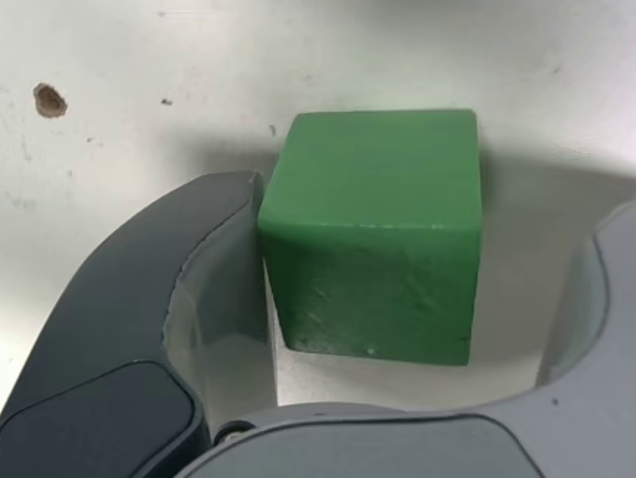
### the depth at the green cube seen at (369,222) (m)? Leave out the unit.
0.100

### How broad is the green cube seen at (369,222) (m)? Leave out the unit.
0.038

